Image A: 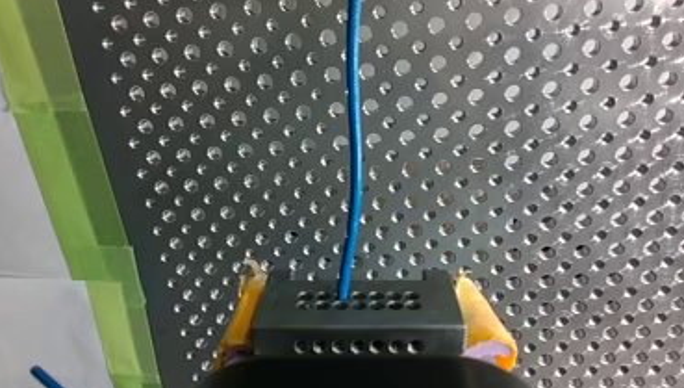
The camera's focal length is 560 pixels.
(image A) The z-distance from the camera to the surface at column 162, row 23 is 32.6 centimeters.
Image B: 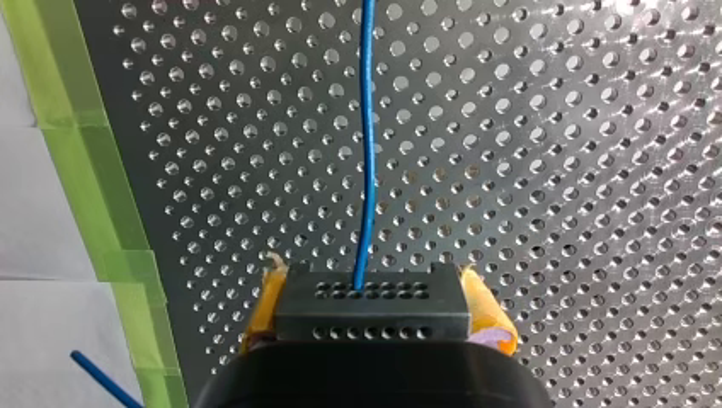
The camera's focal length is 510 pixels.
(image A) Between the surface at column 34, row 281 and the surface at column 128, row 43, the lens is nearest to the surface at column 128, row 43.
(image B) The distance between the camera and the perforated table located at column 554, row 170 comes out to 32.3 centimeters.
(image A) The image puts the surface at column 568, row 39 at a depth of 30.1 centimeters.
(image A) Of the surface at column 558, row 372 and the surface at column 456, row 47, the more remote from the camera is the surface at column 558, row 372.
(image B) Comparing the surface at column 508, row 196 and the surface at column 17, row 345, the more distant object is the surface at column 17, row 345.
